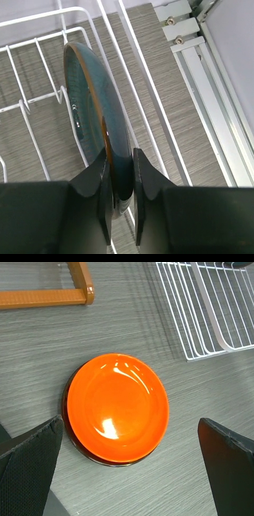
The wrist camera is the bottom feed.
**Question:** Forward distance along the gripper's axis, fingertips to the orange plate at (x=117, y=406), in mm? Number only.
**Answer:** 111

**Question:** Where is the orange plate at (x=117, y=406) left-right relative to the gripper fingers, and how far, in mm? Number only. Positive means right.
**Answer:** -25

